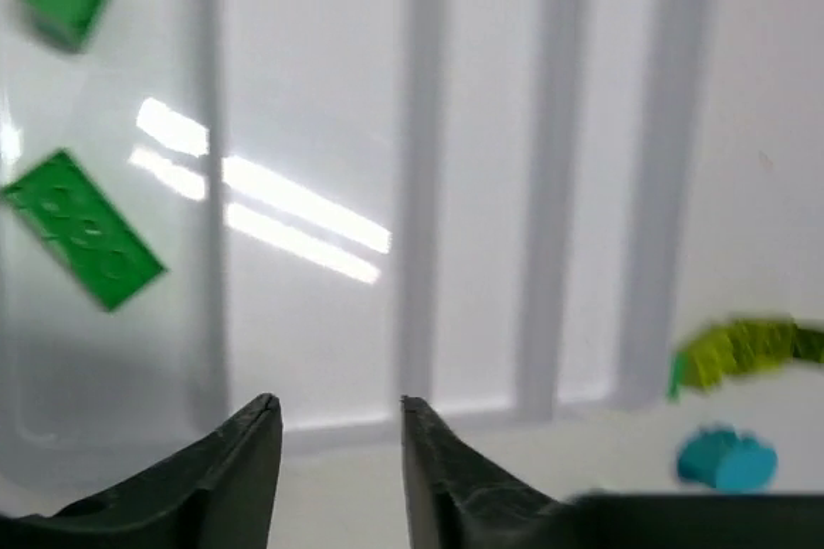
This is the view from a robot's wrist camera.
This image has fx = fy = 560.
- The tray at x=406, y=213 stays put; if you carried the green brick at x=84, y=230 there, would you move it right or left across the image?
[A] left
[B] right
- B
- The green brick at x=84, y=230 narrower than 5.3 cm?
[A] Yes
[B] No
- A
